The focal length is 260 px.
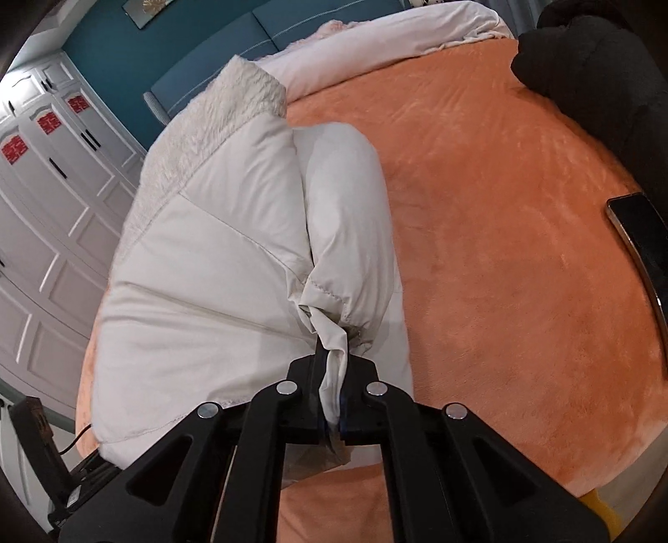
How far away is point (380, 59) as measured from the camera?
581mm

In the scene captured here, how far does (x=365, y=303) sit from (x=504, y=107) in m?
0.367

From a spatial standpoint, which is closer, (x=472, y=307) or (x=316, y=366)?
(x=316, y=366)

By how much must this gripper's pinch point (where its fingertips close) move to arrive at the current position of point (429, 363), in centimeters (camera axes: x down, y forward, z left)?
(2.1, 1.5, -5.8)

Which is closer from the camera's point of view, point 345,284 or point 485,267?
point 345,284

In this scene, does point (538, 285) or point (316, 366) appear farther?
point (538, 285)

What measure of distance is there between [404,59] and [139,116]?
203.5 centimetres

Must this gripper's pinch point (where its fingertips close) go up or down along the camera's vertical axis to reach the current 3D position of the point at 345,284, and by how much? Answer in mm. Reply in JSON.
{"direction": "up", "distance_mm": 30}

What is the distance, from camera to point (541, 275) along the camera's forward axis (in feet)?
0.440

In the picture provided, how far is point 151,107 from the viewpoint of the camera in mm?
1202

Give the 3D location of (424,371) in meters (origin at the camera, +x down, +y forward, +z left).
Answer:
(0.062, 0.142, -0.056)

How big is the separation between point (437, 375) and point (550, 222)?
0.151 metres

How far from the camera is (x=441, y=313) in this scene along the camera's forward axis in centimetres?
15.9

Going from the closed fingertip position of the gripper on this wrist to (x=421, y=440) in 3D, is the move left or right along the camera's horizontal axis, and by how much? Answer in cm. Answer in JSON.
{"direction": "right", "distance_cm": 2.2}

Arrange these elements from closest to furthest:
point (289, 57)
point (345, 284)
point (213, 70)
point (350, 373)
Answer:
point (350, 373) < point (345, 284) < point (289, 57) < point (213, 70)

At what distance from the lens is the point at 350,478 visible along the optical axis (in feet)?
0.394

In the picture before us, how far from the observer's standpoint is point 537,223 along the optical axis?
15.4 centimetres

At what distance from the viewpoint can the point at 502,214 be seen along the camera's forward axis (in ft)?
0.571

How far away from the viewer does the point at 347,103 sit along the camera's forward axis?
1.559 ft

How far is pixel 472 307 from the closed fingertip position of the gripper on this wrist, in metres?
0.093

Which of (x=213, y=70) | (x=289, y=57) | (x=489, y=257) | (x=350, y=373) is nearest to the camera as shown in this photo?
(x=350, y=373)

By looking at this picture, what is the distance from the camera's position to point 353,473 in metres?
0.122

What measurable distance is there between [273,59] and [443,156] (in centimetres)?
80.3

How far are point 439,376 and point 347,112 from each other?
48.1 cm

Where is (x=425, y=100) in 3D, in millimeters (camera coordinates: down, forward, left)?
(-286, 343, -155)

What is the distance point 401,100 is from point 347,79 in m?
0.392

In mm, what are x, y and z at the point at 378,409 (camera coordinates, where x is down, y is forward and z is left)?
(44, 71, -14)
